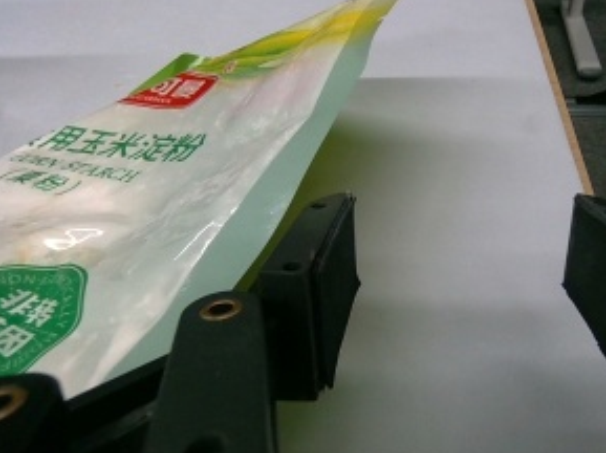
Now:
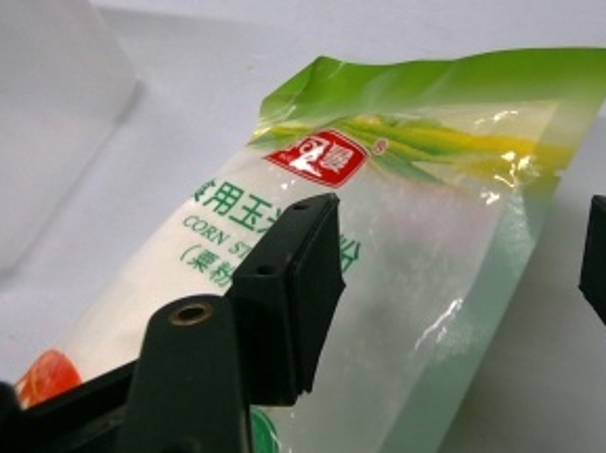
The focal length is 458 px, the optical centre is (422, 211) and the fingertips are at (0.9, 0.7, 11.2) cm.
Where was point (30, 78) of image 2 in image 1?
out of view
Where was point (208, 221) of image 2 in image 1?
[41, 155]
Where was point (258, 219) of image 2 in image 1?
[100, 145]
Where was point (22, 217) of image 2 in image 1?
out of view
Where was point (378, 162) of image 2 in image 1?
[228, 78]
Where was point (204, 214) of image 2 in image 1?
[38, 152]
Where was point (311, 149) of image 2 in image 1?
[162, 87]
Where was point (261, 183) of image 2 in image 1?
[107, 120]
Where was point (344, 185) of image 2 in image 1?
[194, 104]
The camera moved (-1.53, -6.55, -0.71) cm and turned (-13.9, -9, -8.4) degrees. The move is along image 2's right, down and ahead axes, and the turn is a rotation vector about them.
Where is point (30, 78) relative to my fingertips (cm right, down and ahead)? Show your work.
Same point in image 1: out of view, so can't triangulate
Depth by eye ≈ 17.6 cm
Right of the camera ≈ -15.3 cm
Down from the camera ≈ -5.2 cm
Offset = (right, down, depth) − fingertips = (-15.3, -5.2, 17.6) − (0.9, 0.7, 11.2) = (-16.2, -5.9, 6.4) cm
Between the fingers? no
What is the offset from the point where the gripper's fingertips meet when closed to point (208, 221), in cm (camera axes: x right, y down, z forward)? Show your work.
Same point in image 1: (41, 155)
Lens distortion: small
With the camera's turn undone = (41, 155) rotated by (13.9, 9, 8.4) degrees = (147, 0)
Parallax in y = 0 − 221 = -221 px
Pixels from centre = 0 − 211 = -211 px
Depth = (focal length × move down − pixels from centre × move ahead) ÷ parallax = (458 × (-6.55) − (-211) × (-0.71)) ÷ (-221) = (-2999.9 − 149.81) ÷ (-221) = -3149.71 ÷ (-221) = 14.3 cm
Right of the camera = (x − centre x) × depth ÷ focal length = (208 − 422) × 14.3 ÷ 458 = -6.7 cm
Down from the camera = (y − centre y) × depth ÷ focal length = (221 − 211) × 14.3 ÷ 458 = 0.3 cm
Offset = (right, down, depth) − fingertips = (-6.7, 0.3, 14.3) − (0.9, 0.7, 11.2) = (-7.6, -0.4, 3.1) cm
Between the fingers? no
